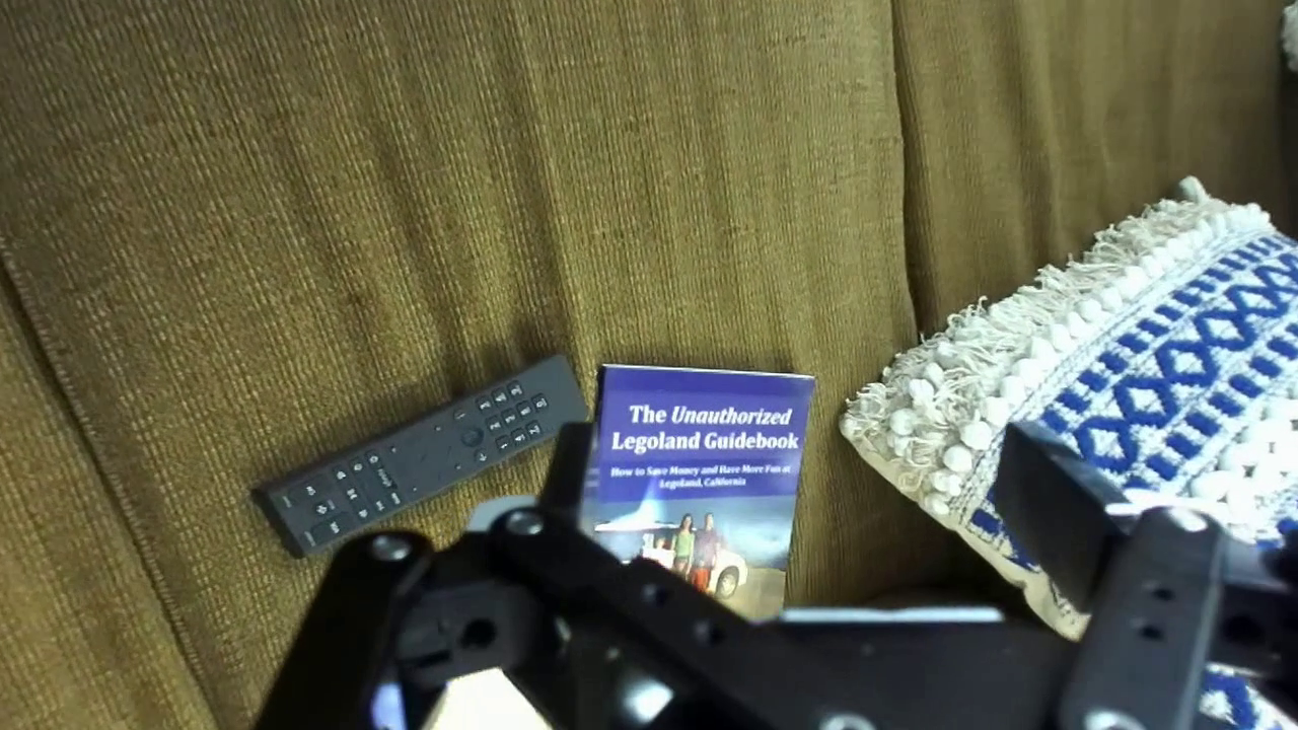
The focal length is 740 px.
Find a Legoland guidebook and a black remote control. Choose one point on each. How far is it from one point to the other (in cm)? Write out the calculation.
Legoland guidebook: pixel (700, 488), depth: about 49.8 cm
Black remote control: pixel (425, 456), depth: about 41.2 cm
Difference in the image plane: about 16.1 cm
Depth difference = 49.8 - 41.2 = 8.6 cm
Straight-line distance = sqrt(difference in the image plane^2 + depth difference^2) = sqrt(16.1^2 + 8.6^2) = 18.3 cm
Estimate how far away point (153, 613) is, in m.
0.396
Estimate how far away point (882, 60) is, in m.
0.529
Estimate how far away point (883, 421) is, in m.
0.531
